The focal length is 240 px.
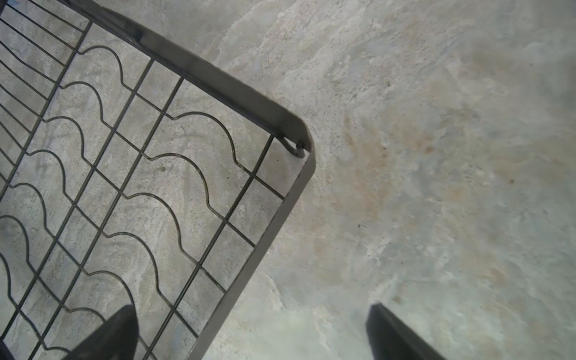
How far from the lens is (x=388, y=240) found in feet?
0.546

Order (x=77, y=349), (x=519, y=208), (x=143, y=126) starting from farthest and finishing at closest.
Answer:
(x=143, y=126) > (x=519, y=208) > (x=77, y=349)

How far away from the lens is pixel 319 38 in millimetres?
188

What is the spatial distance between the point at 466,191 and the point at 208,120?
184 millimetres

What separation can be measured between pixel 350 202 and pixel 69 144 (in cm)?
26.4

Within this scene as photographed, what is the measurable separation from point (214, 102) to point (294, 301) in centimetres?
15.8

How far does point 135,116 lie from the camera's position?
197 mm

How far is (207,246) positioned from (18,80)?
0.296 m

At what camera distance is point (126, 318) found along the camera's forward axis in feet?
0.237

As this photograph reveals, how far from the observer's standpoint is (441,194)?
0.166 metres

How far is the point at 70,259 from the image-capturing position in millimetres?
194

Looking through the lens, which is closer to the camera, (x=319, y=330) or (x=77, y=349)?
(x=77, y=349)

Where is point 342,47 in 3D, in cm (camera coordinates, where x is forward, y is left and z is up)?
(18.5, -3.9, 9.2)

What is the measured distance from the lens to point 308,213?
175mm

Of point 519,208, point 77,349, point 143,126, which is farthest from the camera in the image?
point 143,126

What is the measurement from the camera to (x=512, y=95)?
0.549 ft

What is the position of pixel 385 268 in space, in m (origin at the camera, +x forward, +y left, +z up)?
(0.165, -0.061, -0.055)

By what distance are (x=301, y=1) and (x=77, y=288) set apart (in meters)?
0.304

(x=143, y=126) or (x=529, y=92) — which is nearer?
(x=529, y=92)

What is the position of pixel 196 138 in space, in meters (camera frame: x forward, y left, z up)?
(0.189, 0.077, 0.032)

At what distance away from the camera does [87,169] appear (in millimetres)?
199

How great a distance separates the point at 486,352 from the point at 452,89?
0.489ft

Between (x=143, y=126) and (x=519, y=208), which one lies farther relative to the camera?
(x=143, y=126)
